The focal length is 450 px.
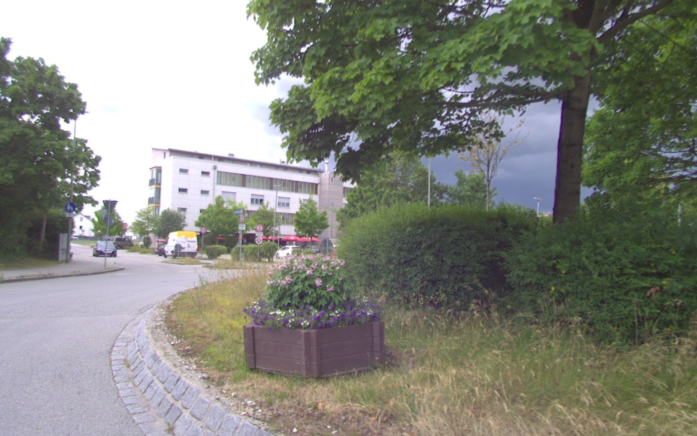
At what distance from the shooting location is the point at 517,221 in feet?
25.8

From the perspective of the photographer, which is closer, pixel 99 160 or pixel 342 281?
pixel 342 281

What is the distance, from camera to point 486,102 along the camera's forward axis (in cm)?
615

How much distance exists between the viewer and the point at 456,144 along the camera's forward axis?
30.7ft

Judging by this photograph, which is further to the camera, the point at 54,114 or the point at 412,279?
the point at 54,114

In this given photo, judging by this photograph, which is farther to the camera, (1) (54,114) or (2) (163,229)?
(2) (163,229)

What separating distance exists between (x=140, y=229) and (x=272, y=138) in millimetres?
62244

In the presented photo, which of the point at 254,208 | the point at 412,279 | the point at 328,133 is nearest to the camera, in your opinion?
the point at 328,133

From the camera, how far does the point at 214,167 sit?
225 feet

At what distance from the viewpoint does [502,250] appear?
5962mm

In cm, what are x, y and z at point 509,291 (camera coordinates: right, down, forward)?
(246, 110, 723)

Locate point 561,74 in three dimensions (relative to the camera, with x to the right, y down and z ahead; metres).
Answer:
(1.71, -1.13, 3.81)

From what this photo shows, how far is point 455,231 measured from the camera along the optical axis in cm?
660

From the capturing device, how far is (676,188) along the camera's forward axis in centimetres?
1496

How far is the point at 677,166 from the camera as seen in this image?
1537 cm

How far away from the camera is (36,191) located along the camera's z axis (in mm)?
18770

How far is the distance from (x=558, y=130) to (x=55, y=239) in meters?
29.4

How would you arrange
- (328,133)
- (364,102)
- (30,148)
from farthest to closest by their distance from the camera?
1. (30,148)
2. (328,133)
3. (364,102)

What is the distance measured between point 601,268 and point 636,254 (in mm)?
328

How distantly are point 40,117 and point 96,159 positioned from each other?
346 inches

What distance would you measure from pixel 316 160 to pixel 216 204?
180ft

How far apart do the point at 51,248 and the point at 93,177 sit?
17.5 ft

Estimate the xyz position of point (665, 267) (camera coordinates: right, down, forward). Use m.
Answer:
(3.04, 0.46, 4.66)
